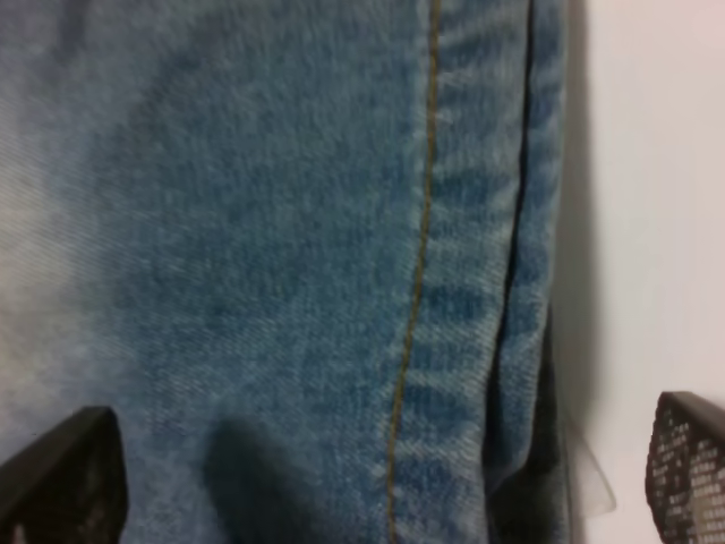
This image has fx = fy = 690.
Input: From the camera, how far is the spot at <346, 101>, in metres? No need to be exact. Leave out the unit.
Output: 0.14
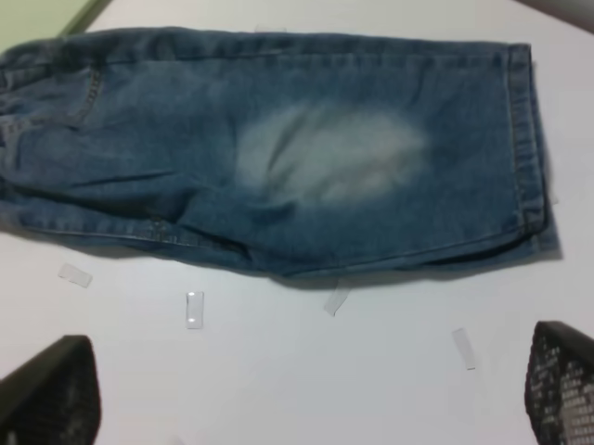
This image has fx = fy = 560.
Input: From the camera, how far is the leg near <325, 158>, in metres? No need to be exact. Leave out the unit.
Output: 0.47
